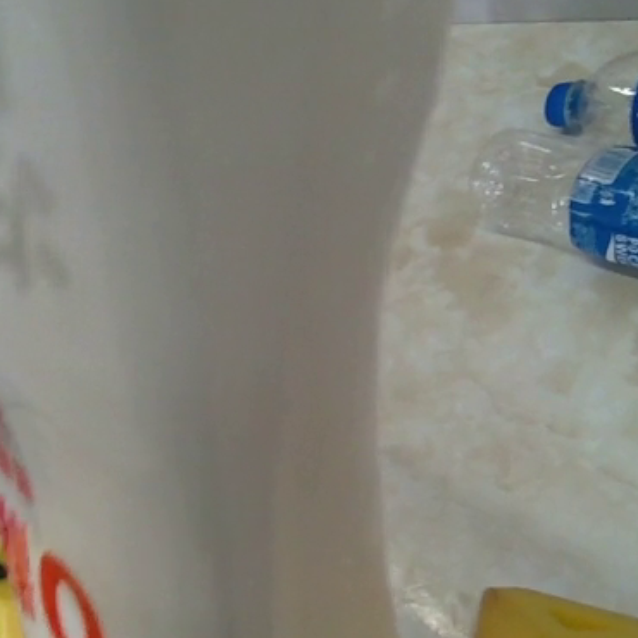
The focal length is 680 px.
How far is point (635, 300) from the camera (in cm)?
40.3
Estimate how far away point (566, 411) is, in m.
0.398
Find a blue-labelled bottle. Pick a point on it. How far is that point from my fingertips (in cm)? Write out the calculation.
Where the fingertips would meet: pixel (225, 622), depth ≈ 9.3 cm
Blue-labelled bottle: pixel (621, 204), depth ≈ 37.3 cm
Forward = object depth - fingertip depth = 37.3 - 9.3 = 28.0 cm
Right of the fingertips ≈ 22.1 cm
Down from the fingertips ≈ -12.5 cm
Distance = sqrt(forward^2 + right^2 + down^2) = sqrt(28.0^2 + 22.1^2 + (-12.5)^2) = 37.8 cm
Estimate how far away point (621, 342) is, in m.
0.397
